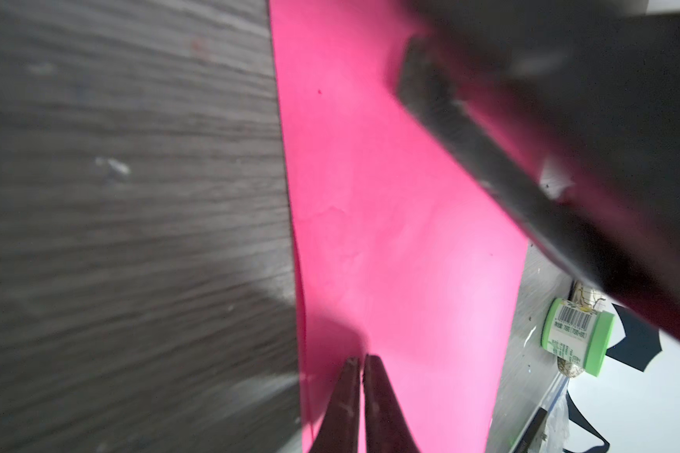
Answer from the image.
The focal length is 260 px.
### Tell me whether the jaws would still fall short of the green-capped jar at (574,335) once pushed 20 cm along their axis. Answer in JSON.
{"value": false}

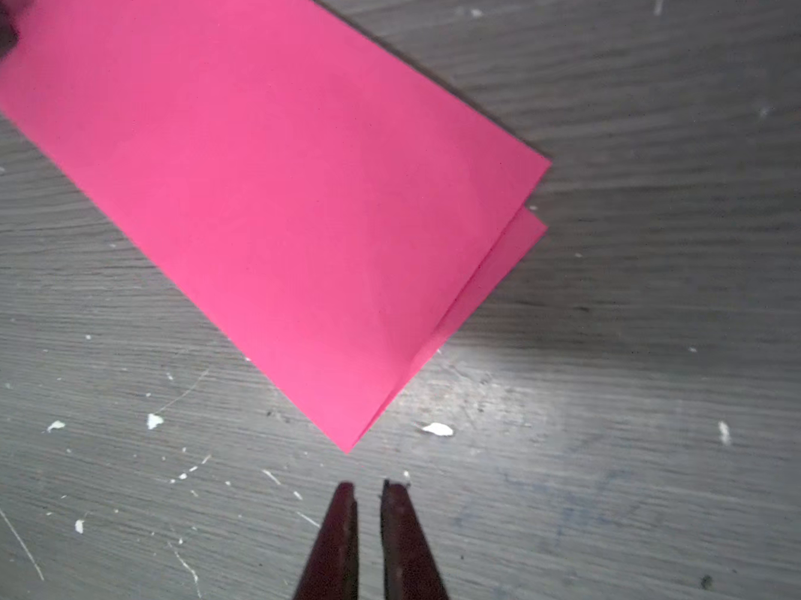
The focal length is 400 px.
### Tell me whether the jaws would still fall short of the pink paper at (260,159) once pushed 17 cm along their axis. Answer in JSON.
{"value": false}

